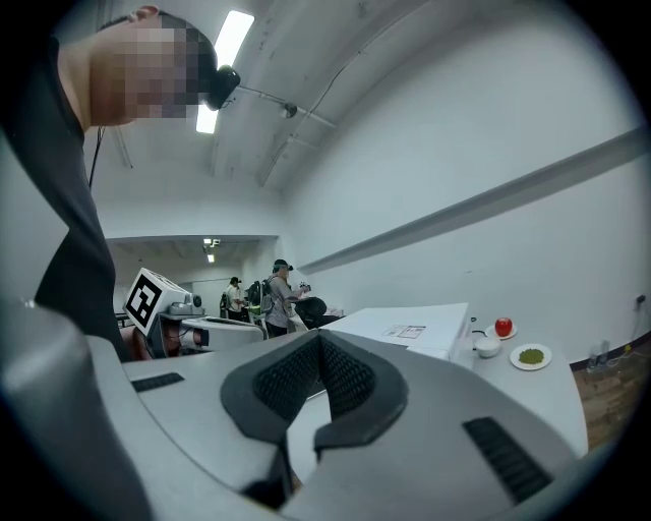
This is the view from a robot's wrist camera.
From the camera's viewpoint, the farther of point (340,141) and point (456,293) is point (340,141).
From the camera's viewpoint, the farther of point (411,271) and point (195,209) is point (195,209).
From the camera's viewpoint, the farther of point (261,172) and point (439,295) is point (261,172).
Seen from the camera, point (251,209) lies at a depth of 255 centimeters.
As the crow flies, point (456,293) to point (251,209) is 303 centimeters.
